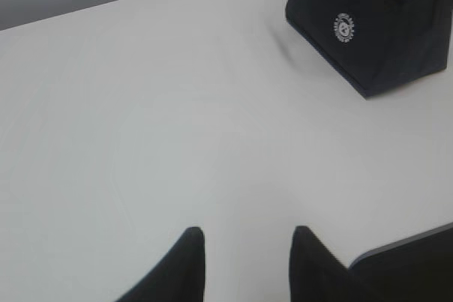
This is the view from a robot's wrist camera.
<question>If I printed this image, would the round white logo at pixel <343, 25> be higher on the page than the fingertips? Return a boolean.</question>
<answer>True</answer>
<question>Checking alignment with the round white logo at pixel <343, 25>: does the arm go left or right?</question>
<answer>right</answer>
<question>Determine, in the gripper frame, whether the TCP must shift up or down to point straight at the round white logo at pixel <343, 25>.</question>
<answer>up</answer>
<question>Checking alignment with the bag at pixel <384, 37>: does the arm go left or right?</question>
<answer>right</answer>
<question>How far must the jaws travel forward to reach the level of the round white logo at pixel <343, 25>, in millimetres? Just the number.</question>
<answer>385</answer>
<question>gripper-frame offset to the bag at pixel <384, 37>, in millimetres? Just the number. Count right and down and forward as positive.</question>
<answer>(151, -52, 323)</answer>
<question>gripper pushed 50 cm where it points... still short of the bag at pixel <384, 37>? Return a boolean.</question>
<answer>False</answer>
